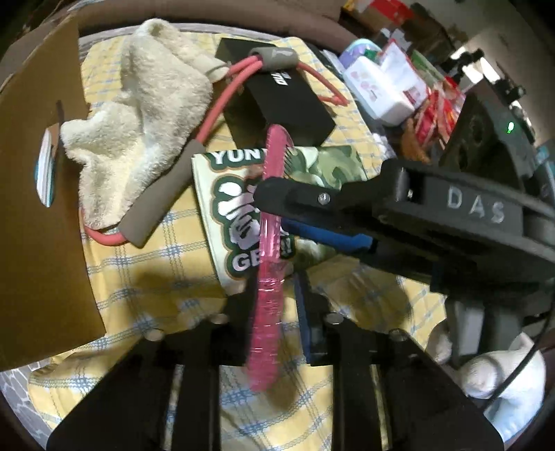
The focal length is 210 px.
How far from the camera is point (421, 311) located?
18.6 centimetres

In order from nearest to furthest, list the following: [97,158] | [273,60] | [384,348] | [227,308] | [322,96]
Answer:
[384,348] < [227,308] < [97,158] < [273,60] < [322,96]

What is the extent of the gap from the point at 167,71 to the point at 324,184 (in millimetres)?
179

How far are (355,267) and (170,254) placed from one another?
0.158 m

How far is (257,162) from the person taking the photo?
0.182 m

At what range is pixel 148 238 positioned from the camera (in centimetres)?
15.9

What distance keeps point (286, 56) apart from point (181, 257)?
23.2 centimetres

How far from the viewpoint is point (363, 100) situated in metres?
0.408

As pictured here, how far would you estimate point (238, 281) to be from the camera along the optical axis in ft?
0.549

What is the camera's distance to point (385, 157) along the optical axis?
0.378 metres

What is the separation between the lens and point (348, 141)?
1.047 feet

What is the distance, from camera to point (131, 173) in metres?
0.139

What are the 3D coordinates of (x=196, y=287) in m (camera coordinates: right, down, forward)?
(-0.066, 0.052, 0.163)

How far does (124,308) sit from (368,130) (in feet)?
1.531

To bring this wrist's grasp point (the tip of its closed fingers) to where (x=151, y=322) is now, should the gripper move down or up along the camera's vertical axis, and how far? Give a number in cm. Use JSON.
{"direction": "down", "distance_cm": 3.7}

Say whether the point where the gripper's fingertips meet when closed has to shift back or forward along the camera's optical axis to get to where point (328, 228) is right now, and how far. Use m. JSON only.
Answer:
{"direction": "back", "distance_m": 0.039}

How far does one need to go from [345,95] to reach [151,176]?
414 millimetres

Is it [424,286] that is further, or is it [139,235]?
[424,286]

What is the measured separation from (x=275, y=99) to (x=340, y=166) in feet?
0.334

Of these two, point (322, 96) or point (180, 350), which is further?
point (322, 96)

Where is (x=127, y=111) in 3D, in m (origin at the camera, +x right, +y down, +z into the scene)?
(-0.126, -0.096, 0.131)

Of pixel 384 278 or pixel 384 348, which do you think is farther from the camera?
pixel 384 278

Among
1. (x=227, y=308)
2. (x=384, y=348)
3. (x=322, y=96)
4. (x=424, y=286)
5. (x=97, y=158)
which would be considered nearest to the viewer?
(x=384, y=348)

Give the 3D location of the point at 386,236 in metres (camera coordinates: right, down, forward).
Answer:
(0.043, 0.005, 0.075)

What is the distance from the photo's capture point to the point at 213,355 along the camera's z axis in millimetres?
58

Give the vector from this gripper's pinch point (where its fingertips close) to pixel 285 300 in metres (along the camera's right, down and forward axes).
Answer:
(0.007, 0.018, 0.012)

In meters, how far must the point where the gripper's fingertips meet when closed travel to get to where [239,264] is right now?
0.048
